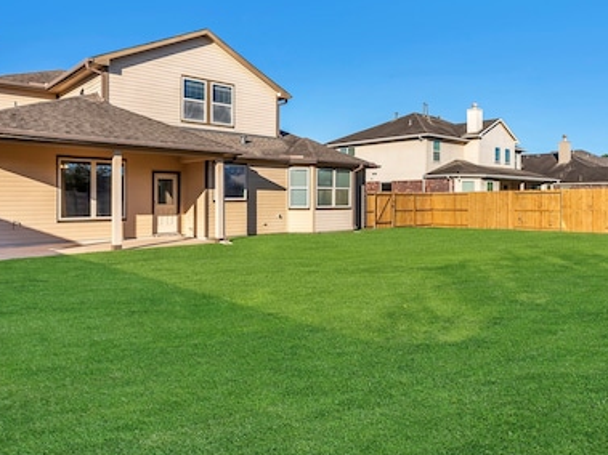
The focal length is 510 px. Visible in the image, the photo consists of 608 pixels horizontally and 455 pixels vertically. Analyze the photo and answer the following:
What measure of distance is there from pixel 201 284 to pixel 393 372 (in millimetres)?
5121

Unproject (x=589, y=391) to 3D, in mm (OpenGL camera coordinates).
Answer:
(2094, -1204, -3584)

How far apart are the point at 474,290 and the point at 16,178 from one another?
41.1 ft

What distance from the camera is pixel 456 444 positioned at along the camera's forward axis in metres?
2.94

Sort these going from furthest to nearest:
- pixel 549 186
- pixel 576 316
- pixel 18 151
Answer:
pixel 549 186, pixel 18 151, pixel 576 316

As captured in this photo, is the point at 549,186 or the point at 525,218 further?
the point at 549,186

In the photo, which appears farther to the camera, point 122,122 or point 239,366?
point 122,122

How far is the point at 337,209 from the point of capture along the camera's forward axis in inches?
823

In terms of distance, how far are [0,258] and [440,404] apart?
1227cm

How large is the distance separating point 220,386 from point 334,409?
3.26ft

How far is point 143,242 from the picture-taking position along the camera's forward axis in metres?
15.4

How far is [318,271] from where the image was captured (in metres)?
9.95

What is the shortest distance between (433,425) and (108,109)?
48.7 ft

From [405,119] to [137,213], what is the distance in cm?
2138

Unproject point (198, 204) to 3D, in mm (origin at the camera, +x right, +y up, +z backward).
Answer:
(-3398, 801, -17097)

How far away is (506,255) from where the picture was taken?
12.1 meters

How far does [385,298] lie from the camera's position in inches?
282

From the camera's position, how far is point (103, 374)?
451 centimetres

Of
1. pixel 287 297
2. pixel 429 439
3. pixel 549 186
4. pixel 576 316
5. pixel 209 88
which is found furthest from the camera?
pixel 549 186

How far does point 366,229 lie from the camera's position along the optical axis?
882 inches

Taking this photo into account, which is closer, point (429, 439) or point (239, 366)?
point (429, 439)

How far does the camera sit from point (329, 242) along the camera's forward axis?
52.9 feet

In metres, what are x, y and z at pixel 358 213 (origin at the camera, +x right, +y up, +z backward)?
(2.48, 0.63, -22.42)
